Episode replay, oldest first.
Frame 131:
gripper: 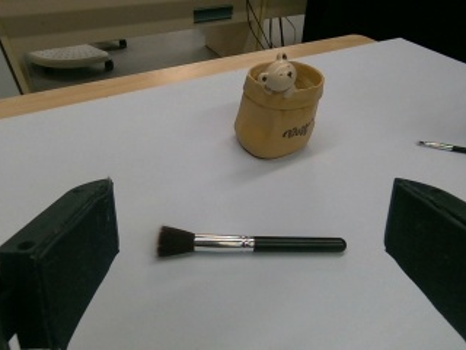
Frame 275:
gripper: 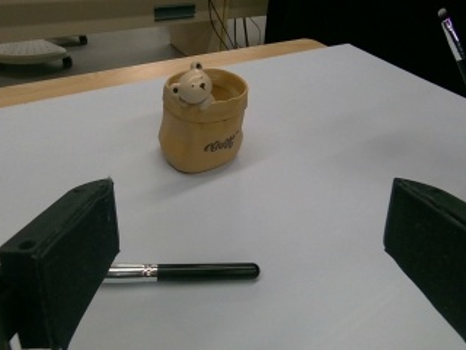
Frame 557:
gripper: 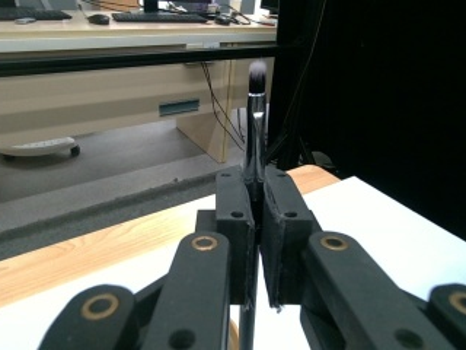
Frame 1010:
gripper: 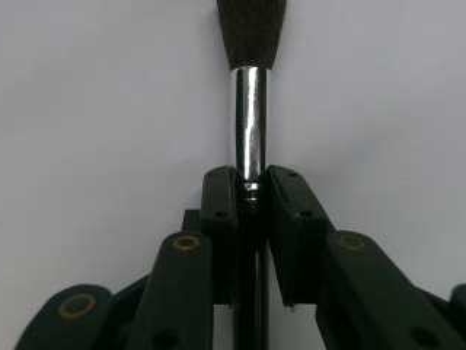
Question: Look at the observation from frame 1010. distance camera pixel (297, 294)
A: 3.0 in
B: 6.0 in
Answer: A

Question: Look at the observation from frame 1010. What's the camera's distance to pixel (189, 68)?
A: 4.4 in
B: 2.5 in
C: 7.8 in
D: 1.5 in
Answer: A

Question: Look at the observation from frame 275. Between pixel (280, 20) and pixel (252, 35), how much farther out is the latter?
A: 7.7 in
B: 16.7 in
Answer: B

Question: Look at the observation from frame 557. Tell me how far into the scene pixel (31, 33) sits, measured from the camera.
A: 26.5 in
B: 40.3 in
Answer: B

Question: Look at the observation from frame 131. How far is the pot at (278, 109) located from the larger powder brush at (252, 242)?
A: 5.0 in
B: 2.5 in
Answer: A

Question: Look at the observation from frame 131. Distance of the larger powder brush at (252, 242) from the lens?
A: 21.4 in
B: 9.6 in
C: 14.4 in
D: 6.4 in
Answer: B

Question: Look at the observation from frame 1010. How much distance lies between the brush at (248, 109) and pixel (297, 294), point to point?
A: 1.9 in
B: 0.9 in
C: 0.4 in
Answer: A

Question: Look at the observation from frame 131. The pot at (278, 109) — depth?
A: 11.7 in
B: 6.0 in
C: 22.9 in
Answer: A

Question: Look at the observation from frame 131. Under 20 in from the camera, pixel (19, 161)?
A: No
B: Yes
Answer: B

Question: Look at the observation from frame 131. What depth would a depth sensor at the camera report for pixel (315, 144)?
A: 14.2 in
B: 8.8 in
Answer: A

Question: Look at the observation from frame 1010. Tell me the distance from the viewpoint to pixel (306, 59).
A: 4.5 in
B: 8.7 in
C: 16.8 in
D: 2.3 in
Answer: A

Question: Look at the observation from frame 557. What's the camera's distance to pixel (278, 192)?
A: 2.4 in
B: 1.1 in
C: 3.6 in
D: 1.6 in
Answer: C

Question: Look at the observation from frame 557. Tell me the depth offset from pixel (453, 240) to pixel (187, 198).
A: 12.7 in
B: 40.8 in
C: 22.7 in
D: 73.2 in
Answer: B

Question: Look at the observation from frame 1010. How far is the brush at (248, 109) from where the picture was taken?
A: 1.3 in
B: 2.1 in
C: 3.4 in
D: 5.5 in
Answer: C

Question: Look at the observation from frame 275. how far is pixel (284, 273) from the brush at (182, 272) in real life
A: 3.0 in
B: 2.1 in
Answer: A

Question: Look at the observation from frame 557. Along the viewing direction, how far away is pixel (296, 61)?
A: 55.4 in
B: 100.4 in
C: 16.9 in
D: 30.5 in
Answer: A

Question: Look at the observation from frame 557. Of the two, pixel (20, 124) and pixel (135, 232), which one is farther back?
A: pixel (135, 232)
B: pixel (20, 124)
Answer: B

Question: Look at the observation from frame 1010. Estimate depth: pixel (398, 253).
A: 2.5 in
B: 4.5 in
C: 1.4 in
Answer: B

